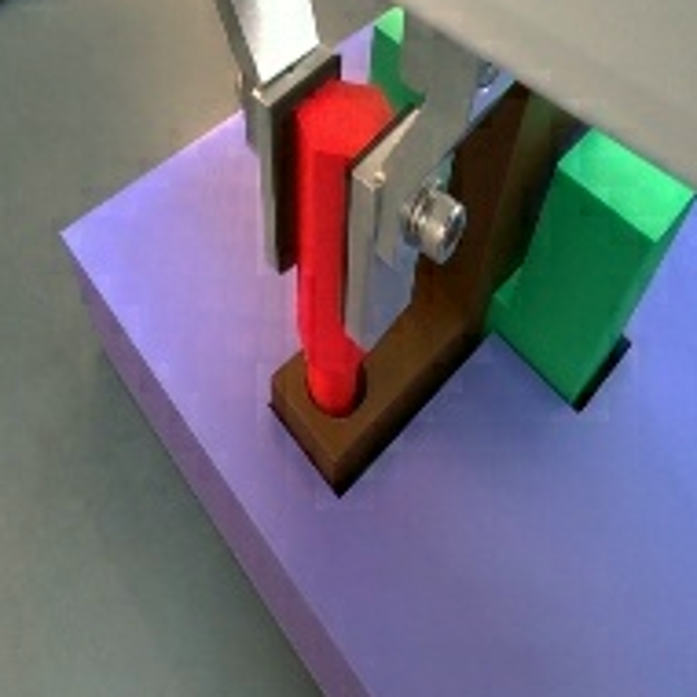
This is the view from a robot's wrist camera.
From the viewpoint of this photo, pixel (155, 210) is 22.1 centimeters away.
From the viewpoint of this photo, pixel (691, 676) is 15.5 centimeters away.
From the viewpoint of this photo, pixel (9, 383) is 24.3 centimeters away.
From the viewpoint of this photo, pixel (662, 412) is 19.4 centimeters away.
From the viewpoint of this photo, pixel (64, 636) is 19.6 centimeters away.
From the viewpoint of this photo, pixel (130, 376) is 22.6 centimeters away.
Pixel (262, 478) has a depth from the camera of 17.2 centimeters.
